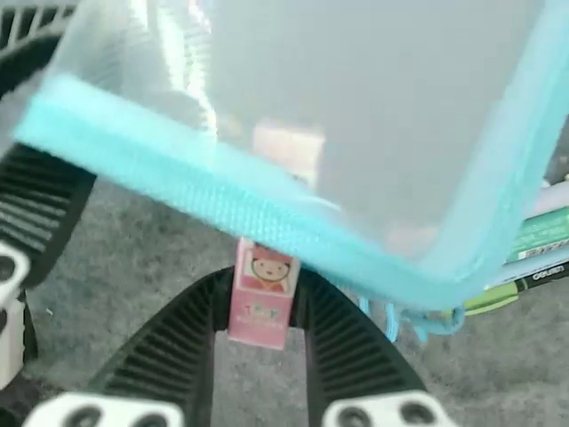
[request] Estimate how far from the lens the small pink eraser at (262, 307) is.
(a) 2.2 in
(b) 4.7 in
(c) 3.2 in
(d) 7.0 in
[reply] b
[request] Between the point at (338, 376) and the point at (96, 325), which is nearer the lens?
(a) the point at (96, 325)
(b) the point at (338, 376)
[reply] b
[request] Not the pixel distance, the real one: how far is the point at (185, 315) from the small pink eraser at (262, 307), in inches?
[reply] 1.0 in
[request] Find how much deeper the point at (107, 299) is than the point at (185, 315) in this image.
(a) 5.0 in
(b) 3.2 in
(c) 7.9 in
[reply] a
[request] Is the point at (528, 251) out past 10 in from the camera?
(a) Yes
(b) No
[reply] b
